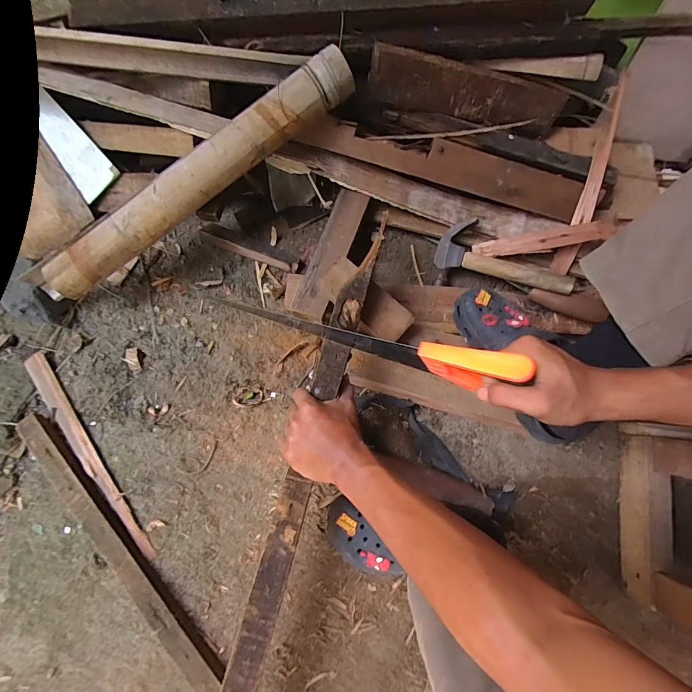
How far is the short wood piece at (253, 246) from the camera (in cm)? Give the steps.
Edge pixels: (200, 228), (297, 266)
True size ≈ 18.7 cm
Size in pixels = √((297 - 200)² + (266 - 228)²) = 104 px
Focal length ≈ 370 px
Distance = focal length × true size / size in pixels = 370 × 18.7 / 104 = 66.5 cm
